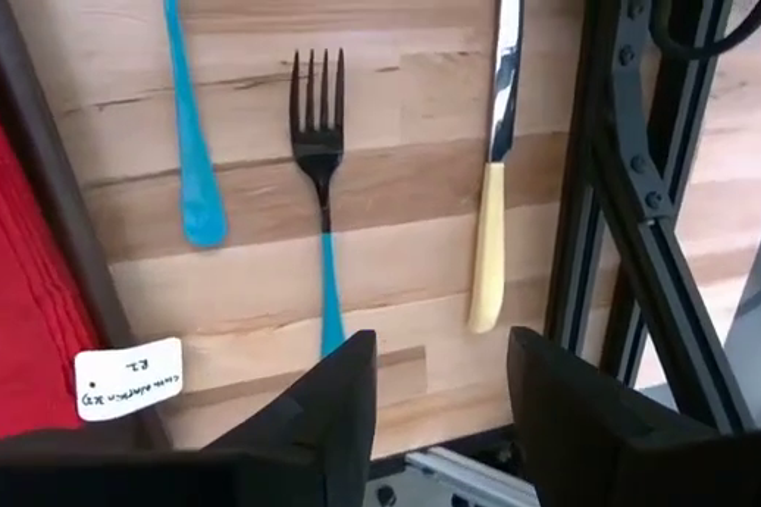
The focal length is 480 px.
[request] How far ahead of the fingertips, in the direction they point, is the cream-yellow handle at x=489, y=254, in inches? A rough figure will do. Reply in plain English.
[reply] The approach depth from the fingertips to the cream-yellow handle at x=489, y=254 is about 7 inches.
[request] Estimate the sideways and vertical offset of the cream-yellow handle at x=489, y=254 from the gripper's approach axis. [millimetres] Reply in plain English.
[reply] To center the cream-yellow handle at x=489, y=254 on the tool axis, the gripper moves 49 millimetres to the right and 41 millimetres down.
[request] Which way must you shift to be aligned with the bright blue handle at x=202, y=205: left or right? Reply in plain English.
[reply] Horizontally, the bright blue handle at x=202, y=205 is offset from the gripper to the left.
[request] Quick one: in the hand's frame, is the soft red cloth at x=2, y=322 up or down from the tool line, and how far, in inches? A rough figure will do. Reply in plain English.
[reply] For the arm to point straight at the soft red cloth at x=2, y=322, its up/down shift in the gripper's own frame is 2 inches down.
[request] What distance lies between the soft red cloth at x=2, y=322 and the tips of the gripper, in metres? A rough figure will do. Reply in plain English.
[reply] The distance separating the soft red cloth at x=2, y=322 from the fingertips is 0.22 metres.
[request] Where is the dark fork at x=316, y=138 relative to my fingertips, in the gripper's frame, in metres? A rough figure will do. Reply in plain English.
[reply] In the end effector's own frame, reaching the dark fork at x=316, y=138 takes a move of 0.05 metres to the left, 0.03 metres up and 0.15 metres forward.
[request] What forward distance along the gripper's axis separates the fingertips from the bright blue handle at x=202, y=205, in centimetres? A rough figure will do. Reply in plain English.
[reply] Depth-wise, along the approach, the bright blue handle at x=202, y=205 lies in front of the fingers by 13 centimetres.
